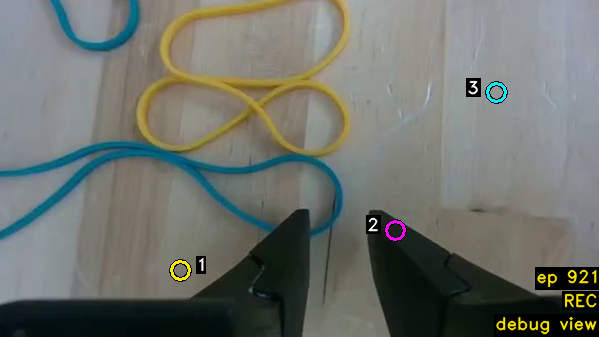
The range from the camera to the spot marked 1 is 0.116 m.
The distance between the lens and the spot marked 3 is 0.117 m.
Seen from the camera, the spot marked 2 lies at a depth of 0.089 m.
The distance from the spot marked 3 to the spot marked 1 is 0.122 m.
